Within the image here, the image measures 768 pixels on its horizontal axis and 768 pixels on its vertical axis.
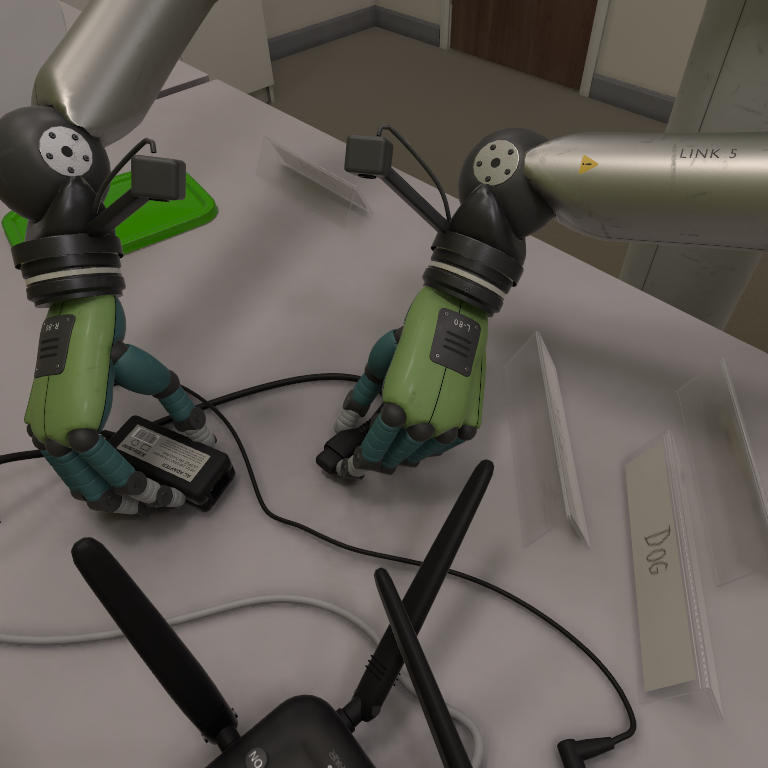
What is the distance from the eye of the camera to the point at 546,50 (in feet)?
8.964

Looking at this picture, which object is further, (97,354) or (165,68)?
(165,68)

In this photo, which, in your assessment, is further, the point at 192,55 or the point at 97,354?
the point at 192,55

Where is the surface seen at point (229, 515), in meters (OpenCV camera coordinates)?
(-0.113, 0.097, 0.448)

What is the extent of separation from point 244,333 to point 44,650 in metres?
0.304

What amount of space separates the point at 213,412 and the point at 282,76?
9.430 ft

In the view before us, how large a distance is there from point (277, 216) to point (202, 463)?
376mm

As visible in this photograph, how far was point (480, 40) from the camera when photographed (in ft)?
9.706

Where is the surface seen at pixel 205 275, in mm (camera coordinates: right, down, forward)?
(-189, -115, 646)

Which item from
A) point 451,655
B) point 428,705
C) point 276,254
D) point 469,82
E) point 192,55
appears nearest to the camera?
point 428,705

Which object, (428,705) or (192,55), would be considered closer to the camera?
(428,705)

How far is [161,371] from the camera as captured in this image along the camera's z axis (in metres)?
0.418

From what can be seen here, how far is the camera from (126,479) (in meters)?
0.393

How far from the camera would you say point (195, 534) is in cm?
43.8

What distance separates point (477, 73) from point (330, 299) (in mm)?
2724

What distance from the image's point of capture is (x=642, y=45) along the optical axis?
95.19 inches

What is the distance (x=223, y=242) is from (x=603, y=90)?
2489 mm

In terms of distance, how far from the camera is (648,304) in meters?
0.595

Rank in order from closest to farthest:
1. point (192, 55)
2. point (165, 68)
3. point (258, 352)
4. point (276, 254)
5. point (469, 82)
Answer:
point (165, 68) < point (258, 352) < point (276, 254) < point (192, 55) < point (469, 82)

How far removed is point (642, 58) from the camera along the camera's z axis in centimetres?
244.4

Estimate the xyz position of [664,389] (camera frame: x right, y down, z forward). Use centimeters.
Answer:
(23.9, 0.5, 52.0)

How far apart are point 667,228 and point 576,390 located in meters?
0.191

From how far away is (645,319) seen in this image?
0.581 m
